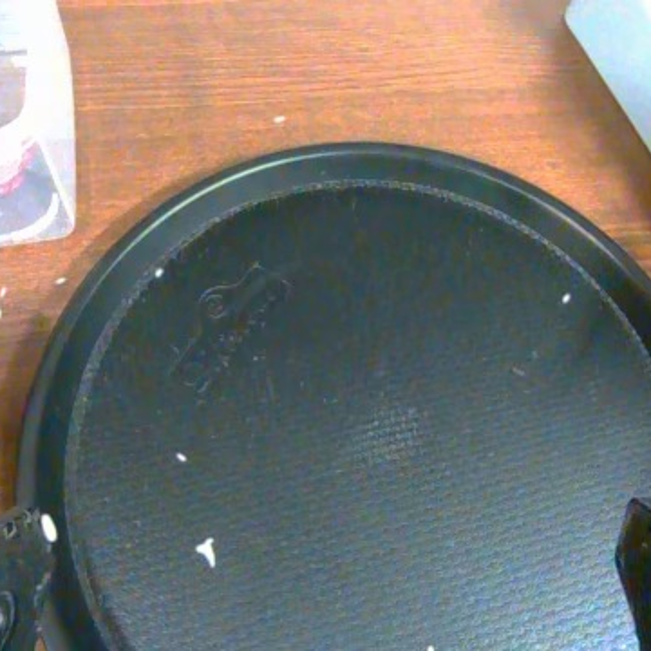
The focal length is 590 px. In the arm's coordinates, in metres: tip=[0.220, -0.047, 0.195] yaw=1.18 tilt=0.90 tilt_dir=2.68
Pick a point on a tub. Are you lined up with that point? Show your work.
Tub: at (31, 109)
Where the gripper would land if it went straight down: (297, 580)
Offset right in the image ≈ -0.129 m
Offset up in the image ≈ 0.187 m
Image right, in the arm's axes = (cos(yaw), sin(yaw)) = (cos(1.18), sin(1.18)) = (0.381, 0.925)
Image up, in the arm's axes = (-sin(yaw), cos(yaw)) = (-0.925, 0.381)
Move = offset right · image right + offset up · image up = -0.129 · (0.381, 0.925) + 0.187 · (-0.925, 0.381) = (-0.222, -0.048) m
New position = tip + move = (0.220, -0.047) + (-0.222, -0.048) = (-0.002, -0.095) m
Distance to move = √((-0.222)² + (-0.048)²) = 0.227 m
Lined up (within 0.02 m)? 0.227 ≥ 0.02, so no
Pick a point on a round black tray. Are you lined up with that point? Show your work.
Round black tray: at (375, 398)
Where the gripper would land if it went straight down: (297, 580)
Offset right in the image ≈ 0.039 m
Offset up in the image ≈ 0.093 m
Image right, in the arm's axes = (cos(yaw), sin(yaw)) = (cos(1.18), sin(1.18)) = (0.381, 0.925)
Image up, in the arm's axes = (-sin(yaw), cos(yaw)) = (-0.925, 0.381)
Move = offset right · image right + offset up · image up = 0.039 · (0.381, 0.925) + 0.093 · (-0.925, 0.381) = (-0.071, 0.072) m
New position = tip + move = (0.220, -0.047) + (-0.071, 0.072) = (0.149, 0.025) m
Distance to move = √((-0.071)² + 0.072²) = 0.101 m
Lined up (within 0.02 m)? 0.101 ≥ 0.02, so no
